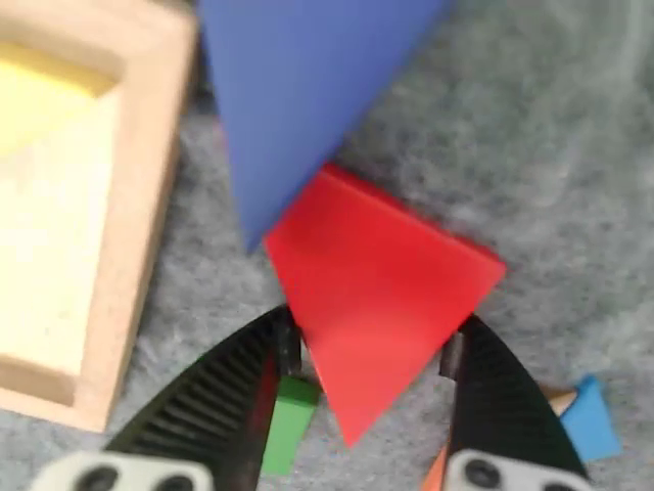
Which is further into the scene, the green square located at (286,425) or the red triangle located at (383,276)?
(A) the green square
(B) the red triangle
A
